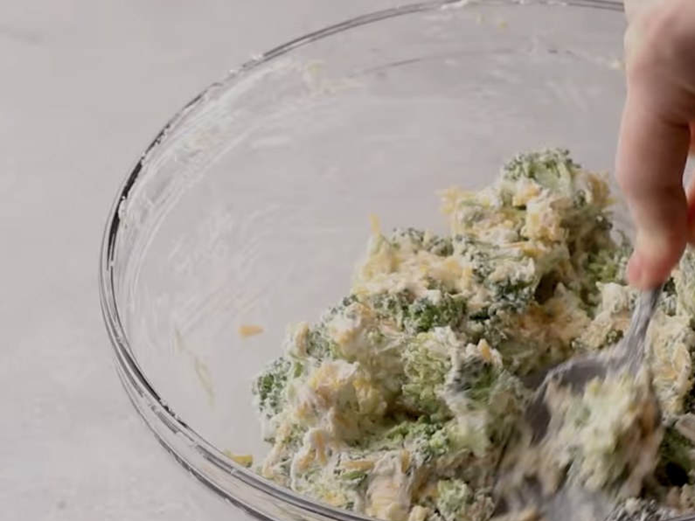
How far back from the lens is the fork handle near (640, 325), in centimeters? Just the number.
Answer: 45.0
